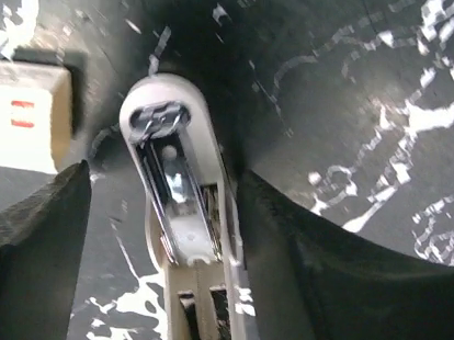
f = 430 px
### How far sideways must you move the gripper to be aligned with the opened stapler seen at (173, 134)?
Around 0.4 cm to the right.

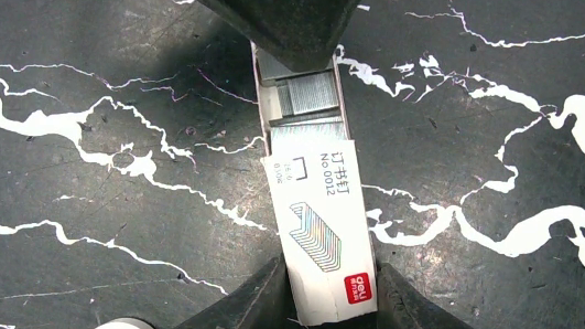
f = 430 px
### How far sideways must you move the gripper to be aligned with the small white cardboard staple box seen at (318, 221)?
Around 0.3 cm to the left.

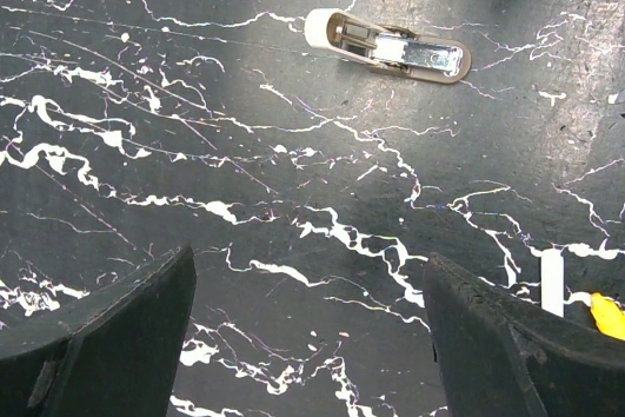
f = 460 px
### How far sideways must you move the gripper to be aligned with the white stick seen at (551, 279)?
Around 16.0 cm to the right.

